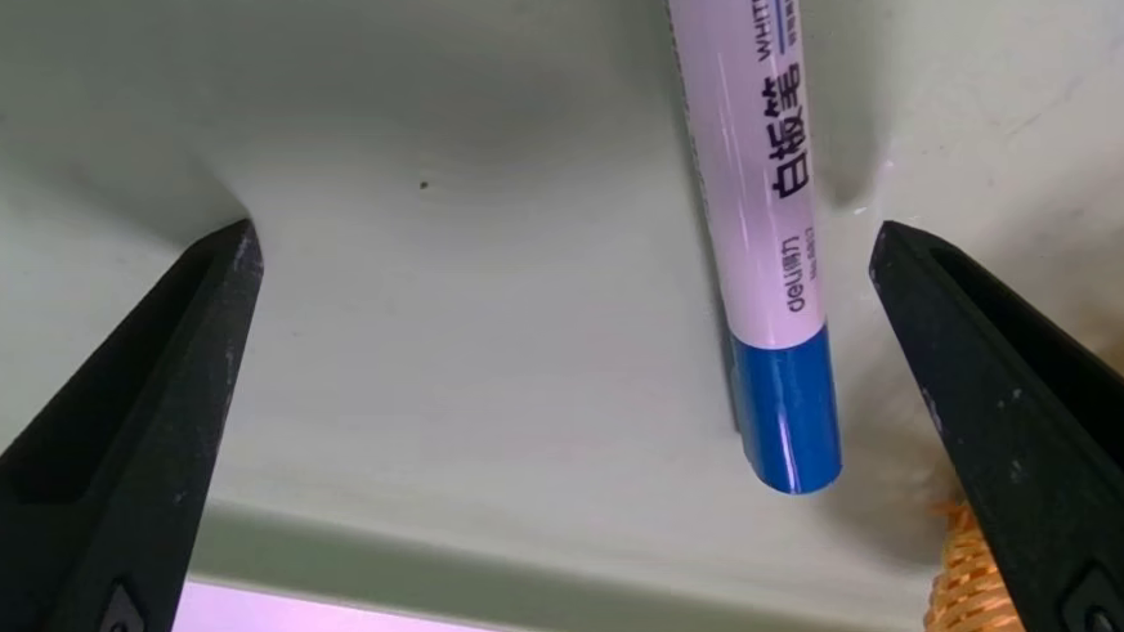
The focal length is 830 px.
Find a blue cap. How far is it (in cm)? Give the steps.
Pixel: (779, 376)
Edge pixels: (739, 418), (836, 407)
Apparent size = √((836 − 739)² + (418 − 407)²) = 98 px
Actual size ≈ 1.6 cm
Distance from the camera = focal length × actual size ÷ apparent size = 830 × 1.6 ÷ 98 = 13.6 cm
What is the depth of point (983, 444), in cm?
9.5
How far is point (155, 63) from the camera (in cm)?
10.4
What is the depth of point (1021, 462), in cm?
8.7
